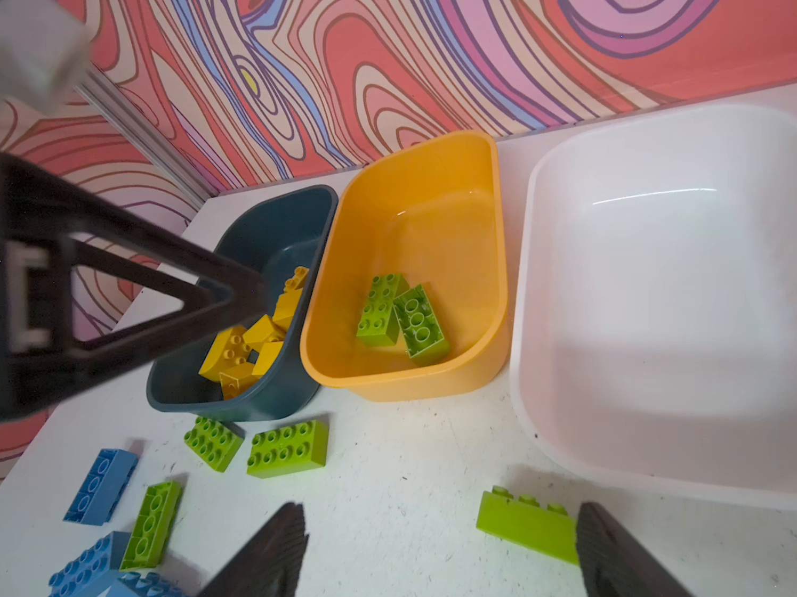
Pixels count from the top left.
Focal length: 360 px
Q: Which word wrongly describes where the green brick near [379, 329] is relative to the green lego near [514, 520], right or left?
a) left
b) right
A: b) right
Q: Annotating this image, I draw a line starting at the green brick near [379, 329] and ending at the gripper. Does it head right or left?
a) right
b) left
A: a) right
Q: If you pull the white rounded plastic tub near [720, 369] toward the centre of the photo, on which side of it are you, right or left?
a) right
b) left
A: b) left
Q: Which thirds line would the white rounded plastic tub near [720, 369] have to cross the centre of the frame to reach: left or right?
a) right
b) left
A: b) left
